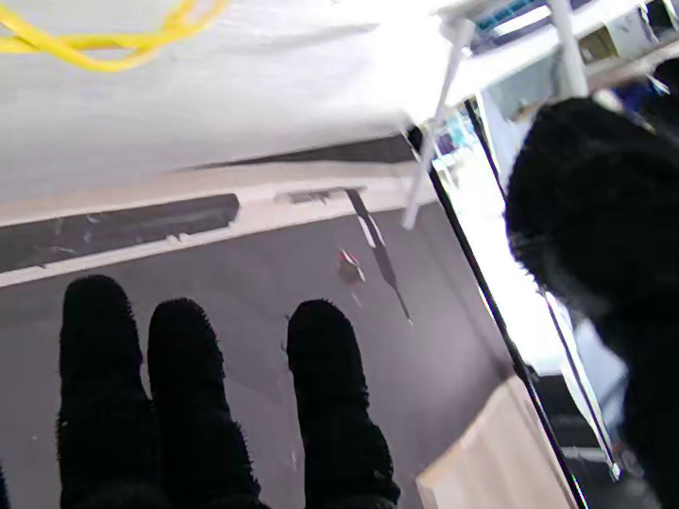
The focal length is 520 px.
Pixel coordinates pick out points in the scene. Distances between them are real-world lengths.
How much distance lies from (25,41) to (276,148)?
480mm

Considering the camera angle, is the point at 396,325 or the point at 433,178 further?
the point at 433,178

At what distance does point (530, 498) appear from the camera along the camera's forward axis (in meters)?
1.064

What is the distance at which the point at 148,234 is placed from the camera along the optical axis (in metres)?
0.603

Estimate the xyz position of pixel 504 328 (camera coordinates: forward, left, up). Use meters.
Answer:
(1.224, -0.360, -0.166)

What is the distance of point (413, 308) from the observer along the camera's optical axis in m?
0.979

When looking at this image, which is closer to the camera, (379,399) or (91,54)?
(91,54)

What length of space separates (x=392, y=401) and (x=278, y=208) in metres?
0.358

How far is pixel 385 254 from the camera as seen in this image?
0.968 metres

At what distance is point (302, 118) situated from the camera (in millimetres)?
623

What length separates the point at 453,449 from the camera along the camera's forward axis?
925 mm

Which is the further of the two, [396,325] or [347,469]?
[396,325]

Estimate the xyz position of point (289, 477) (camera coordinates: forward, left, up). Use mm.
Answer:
(645, 65, -283)

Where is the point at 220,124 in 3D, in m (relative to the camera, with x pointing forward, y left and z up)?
(0.515, 0.122, 0.132)

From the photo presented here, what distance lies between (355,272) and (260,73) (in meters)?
0.493

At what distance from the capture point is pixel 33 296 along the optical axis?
48.8 centimetres

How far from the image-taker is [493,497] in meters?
0.970

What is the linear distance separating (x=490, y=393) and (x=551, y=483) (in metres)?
0.258

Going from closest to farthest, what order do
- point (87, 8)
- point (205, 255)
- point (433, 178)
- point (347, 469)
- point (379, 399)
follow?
point (347, 469), point (87, 8), point (205, 255), point (379, 399), point (433, 178)

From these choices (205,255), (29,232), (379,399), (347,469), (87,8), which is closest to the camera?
(347,469)

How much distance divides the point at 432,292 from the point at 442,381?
0.177 m

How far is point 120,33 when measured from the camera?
0.280 meters

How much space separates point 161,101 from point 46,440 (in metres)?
0.344
